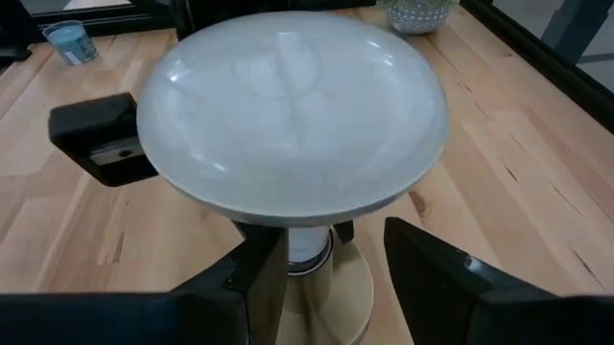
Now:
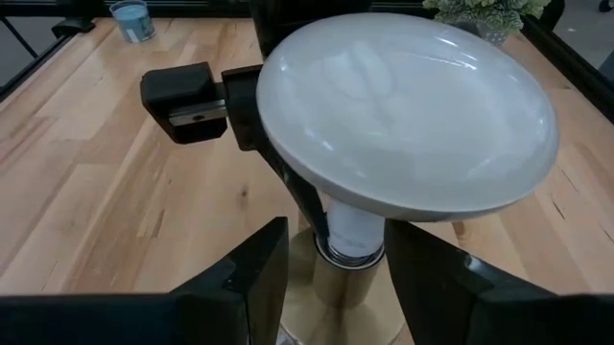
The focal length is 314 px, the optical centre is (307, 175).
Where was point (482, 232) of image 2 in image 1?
[441, 206]
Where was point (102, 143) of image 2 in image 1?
[51, 174]
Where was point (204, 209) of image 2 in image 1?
[165, 225]
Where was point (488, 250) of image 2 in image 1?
[450, 224]
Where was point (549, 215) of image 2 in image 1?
[503, 180]
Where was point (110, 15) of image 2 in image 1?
[46, 40]
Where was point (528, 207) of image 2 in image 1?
[483, 176]
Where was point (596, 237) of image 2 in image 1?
[547, 194]
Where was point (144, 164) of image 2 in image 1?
[98, 189]
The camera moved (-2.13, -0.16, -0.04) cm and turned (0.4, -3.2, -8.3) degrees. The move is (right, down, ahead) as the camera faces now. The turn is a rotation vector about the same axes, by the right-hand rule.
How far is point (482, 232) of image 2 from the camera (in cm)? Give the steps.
Match in image 1: (441, 206)
Lens distortion: small
Without the rotation = (441, 206) rotated by (-0.4, 3.2, 8.3) degrees = (456, 230)
Parallax in x = 456 - 482 = -26 px
Pixels from centre = 456 - 307 = 149 px
Depth = (focal length × move right - pixels from centre × move ahead) / parallax = (314 × (-2.13) - 149 × (-0.04)) / (-26) = (-668.82 - (-5.96)) / (-26) = -662.86 / (-26) = 25.5 cm
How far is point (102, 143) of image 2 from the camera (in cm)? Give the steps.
Match in image 1: (51, 174)
Lens distortion: small
Without the rotation = (51, 174) rotated by (-0.4, 3.2, 8.3) degrees = (81, 142)
Parallax in x = 81 - 102 = -21 px
Pixels from centre = 81 - 307 = -226 px
Depth = (focal length × move right - pixels from centre × move ahead) / parallax = (314 × (-2.13) - (-226) × (-0.04)) / (-21) = (-668.82 - 9.04) / (-21) = -677.86 / (-21) = 32.3 cm
